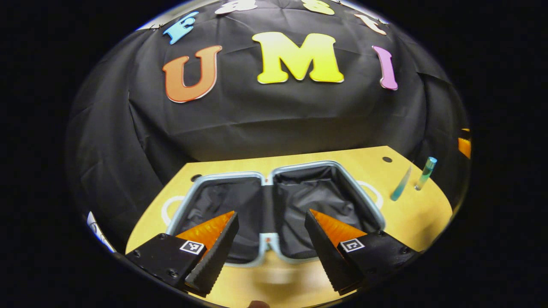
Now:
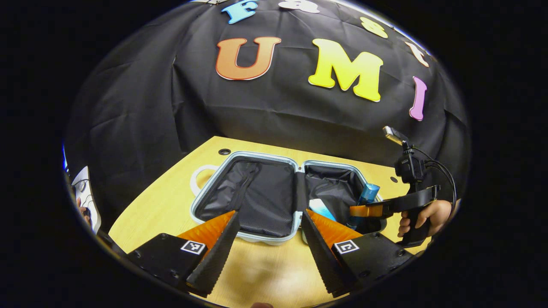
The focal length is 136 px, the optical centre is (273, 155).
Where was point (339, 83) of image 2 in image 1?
[292, 73]
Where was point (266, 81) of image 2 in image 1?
[216, 93]
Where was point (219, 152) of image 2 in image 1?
[191, 179]
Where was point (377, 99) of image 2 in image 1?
[341, 79]
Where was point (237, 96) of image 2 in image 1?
[194, 116]
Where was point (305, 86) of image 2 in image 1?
[257, 87]
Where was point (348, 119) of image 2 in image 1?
[315, 109]
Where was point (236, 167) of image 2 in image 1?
[204, 193]
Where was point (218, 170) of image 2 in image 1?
[184, 200]
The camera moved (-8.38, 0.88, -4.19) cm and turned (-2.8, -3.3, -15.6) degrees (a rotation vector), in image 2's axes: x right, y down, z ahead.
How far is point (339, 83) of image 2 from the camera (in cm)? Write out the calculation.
Same point in image 1: (292, 73)
Lens distortion: too large to triangulate
Depth ≈ 42.4 cm
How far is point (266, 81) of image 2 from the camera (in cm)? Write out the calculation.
Same point in image 1: (216, 93)
Lens distortion: too large to triangulate
Depth ≈ 47.8 cm
